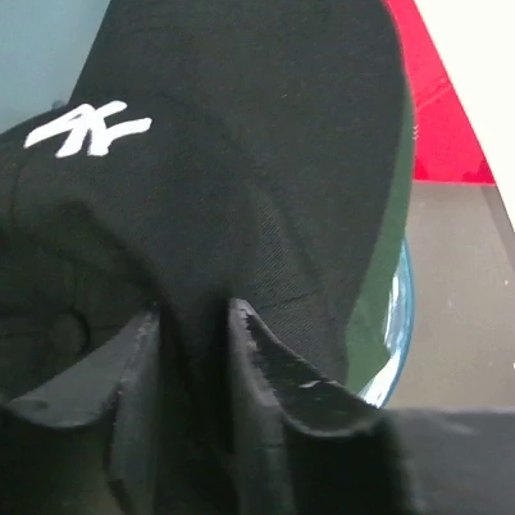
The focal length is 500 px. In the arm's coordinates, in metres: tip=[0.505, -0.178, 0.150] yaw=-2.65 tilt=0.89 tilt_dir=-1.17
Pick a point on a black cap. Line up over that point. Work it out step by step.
Black cap: at (197, 158)
Spot straight below the gripper: (194, 312)
Offset right in the picture ≈ 0.001 m
Offset up in the picture ≈ 0.046 m
Picture right, in the arm's axes = (cos(yaw), sin(yaw)) = (cos(-2.65), sin(-2.65)) = (-0.882, -0.472)
Picture up, in the arm's axes = (-sin(yaw), cos(yaw)) = (0.472, -0.882)
Move = offset right * picture right + offset up * picture up = 0.001 * (-0.882, -0.472) + 0.046 * (0.472, -0.882) = (0.021, -0.041) m
New position = tip + move = (0.505, -0.178) + (0.021, -0.041) = (0.526, -0.219) m
Distance to move = sqrt(0.021^2 + (-0.041)^2) = 0.046 m
Lined up already (within 0.02 m)? 0.046 >= 0.02, so no
